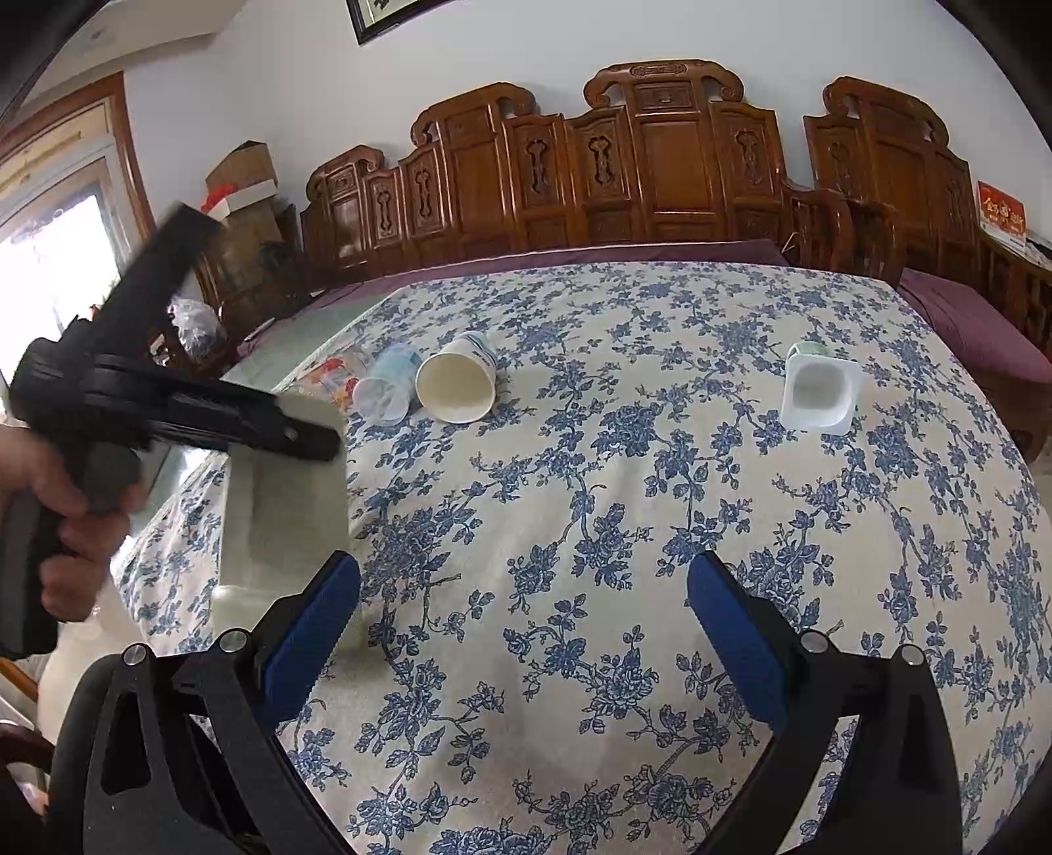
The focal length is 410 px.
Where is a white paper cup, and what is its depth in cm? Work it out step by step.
Pixel: (458, 378)
Opposite edges: (439, 352), (487, 413)
Size in the image = √((487 - 439)² + (413 - 352)²) = 78 px
Physical size ≈ 6.9 cm
Depth = focal length × physical size / size in the image = 410 × 6.9 / 78 = 36.3 cm
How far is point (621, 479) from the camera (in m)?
0.273
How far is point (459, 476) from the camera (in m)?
0.313
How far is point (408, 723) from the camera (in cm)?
17.0
